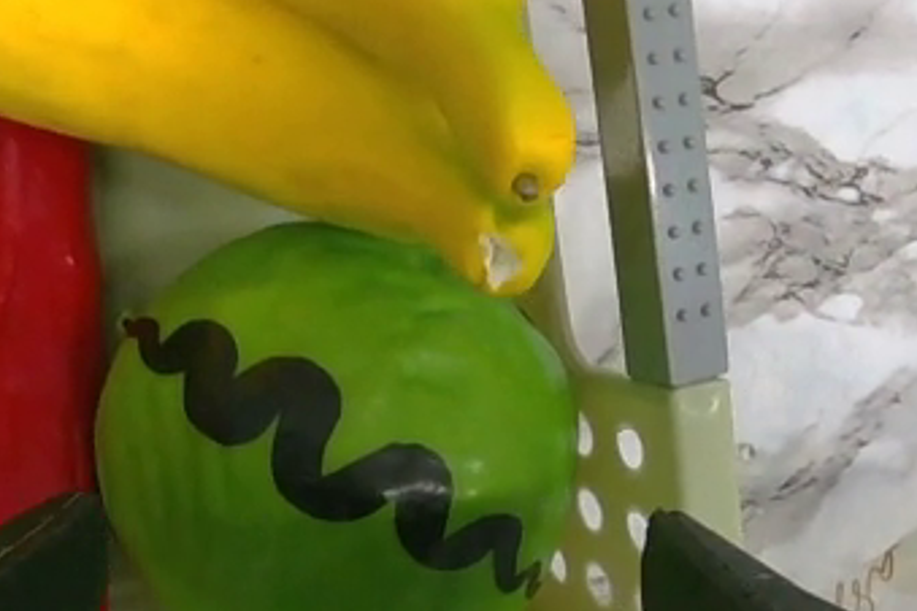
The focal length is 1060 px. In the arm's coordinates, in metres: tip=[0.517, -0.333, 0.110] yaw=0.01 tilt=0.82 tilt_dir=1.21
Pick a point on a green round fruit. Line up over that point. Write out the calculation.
Green round fruit: pixel (336, 450)
Going straight down, the gripper lands at: (365, 535)
Gap right in the image ≈ -0.003 m
Gap up in the image ≈ 0.012 m
Image right, in the arm's axes = (cos(yaw), sin(yaw)) = (cos(0.01), sin(0.01)) = (1.000, 0.010)
Image up, in the arm's axes = (-sin(yaw), cos(yaw)) = (-0.010, 1.000)
Move = gap right × image right + gap up × image up = -0.003 × (1.000, 0.010) + 0.012 × (-0.010, 1.000) = (-0.003, 0.012) m
New position = tip + move = (0.517, -0.333) + (-0.003, 0.012) = (0.514, -0.321) m
Distance to move = √((-0.003)² + 0.012²) = 0.012 m
Lined up before moving (within 0.02 m)? 0.012 < 0.02, so yes
